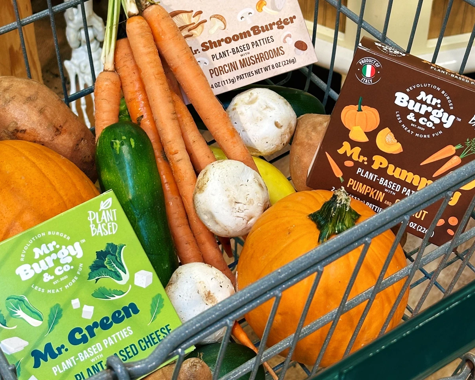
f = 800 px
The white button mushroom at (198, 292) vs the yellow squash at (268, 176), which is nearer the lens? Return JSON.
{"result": "white button mushroom"}
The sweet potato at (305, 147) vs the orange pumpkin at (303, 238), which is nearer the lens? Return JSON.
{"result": "orange pumpkin"}
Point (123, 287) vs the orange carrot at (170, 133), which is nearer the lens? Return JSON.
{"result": "point (123, 287)"}
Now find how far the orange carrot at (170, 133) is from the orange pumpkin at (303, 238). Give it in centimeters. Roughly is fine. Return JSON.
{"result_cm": 17}
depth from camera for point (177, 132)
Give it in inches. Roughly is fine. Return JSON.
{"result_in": 29}
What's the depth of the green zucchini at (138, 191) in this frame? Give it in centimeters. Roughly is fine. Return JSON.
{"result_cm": 67}
